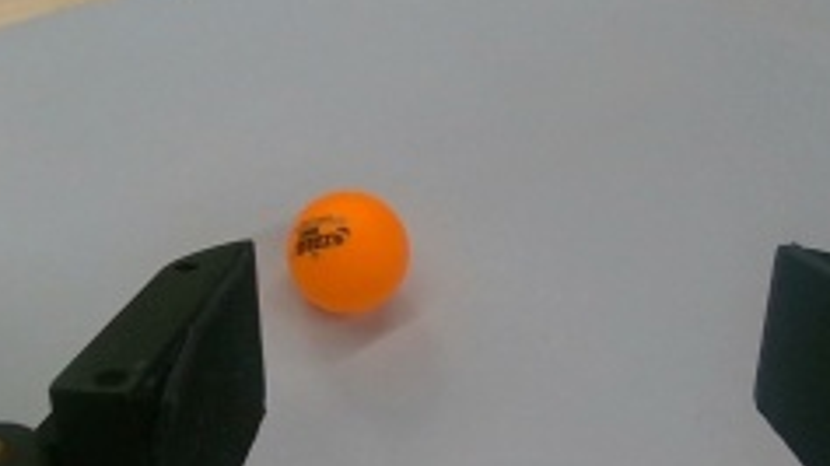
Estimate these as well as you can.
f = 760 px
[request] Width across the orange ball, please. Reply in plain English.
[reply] Side to side, the width of the orange ball is about 3.7 centimeters.
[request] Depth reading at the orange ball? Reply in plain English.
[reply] Measured from the camera, the orange ball is 23.4 centimeters away.
